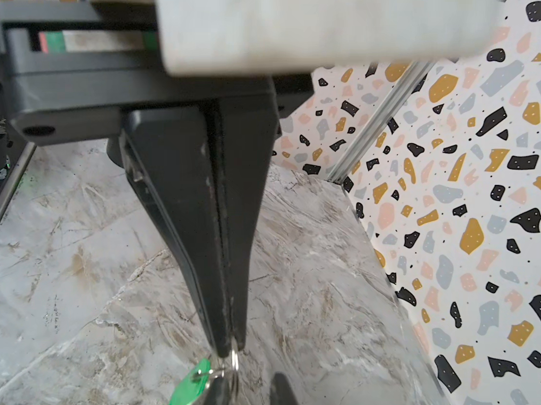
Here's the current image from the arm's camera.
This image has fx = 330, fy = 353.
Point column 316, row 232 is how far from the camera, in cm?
73 cm
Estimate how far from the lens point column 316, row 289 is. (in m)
0.61 m
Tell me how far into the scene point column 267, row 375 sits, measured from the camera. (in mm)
442 mm
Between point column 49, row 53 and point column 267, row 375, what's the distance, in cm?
45 cm
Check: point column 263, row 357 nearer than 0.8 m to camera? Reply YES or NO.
YES
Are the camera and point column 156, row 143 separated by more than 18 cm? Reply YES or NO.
NO
